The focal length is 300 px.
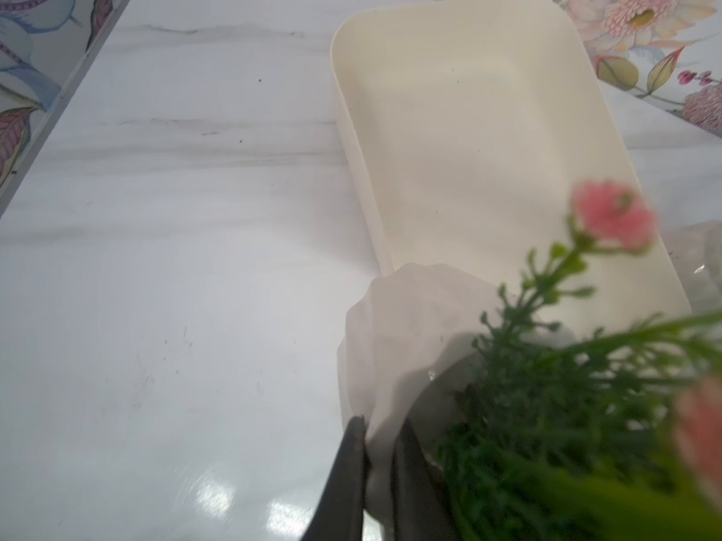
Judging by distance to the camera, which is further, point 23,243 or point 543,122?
point 543,122

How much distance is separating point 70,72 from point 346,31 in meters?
0.315

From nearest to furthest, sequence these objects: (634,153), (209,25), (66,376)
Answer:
(66,376)
(209,25)
(634,153)

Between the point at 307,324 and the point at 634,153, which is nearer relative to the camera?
the point at 307,324

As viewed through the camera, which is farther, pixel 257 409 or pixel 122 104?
pixel 122 104

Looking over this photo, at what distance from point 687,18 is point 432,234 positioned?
1.138 ft

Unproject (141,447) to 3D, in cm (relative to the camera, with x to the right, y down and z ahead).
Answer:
(-17.8, 13.5, 26.4)

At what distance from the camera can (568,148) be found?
12.29 inches

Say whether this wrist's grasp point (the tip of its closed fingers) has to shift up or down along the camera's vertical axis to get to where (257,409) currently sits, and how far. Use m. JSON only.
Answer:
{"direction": "down", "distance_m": 0.066}

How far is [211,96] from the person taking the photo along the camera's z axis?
0.313 metres

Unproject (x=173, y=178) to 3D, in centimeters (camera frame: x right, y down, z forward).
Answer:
(-17.4, -8.2, 29.7)

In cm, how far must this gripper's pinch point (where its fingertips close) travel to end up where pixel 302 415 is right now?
20.6

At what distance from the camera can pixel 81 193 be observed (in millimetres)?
286

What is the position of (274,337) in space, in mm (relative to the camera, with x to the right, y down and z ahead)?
(-78, 58, 286)

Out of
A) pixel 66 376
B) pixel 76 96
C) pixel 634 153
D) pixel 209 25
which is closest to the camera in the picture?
pixel 66 376

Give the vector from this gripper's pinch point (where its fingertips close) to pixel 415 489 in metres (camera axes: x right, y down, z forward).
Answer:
(0.005, -0.004, -0.030)

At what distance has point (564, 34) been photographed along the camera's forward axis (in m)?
0.282

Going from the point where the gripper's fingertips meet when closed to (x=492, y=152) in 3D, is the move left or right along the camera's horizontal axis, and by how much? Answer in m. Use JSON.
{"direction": "right", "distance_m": 0.146}

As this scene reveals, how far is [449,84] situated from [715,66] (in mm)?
311

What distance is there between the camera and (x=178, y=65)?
0.314 meters

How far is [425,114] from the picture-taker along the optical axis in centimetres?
33.6

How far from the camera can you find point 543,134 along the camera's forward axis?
1.096 feet

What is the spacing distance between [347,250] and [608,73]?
16.20 inches

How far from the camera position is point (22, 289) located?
27.1 centimetres

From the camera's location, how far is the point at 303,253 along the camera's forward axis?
300 millimetres

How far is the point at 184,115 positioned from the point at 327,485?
345 millimetres

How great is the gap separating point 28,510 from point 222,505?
138 mm
